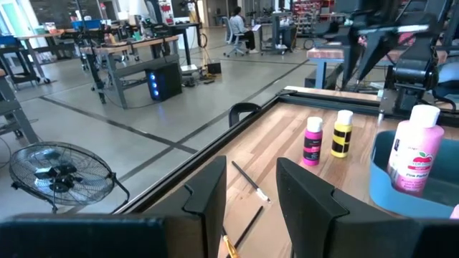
Which way should I slide the crop box to centre the pink bottle located at (418, 135), left or right?
=> Right.
Relative to the tray located at (434, 205), is steering to the right a move away from or toward it?
=> Toward.
If the pink bottle located at (418, 135) is the target, is a rightward correction in the camera view the wrong move?
=> No.
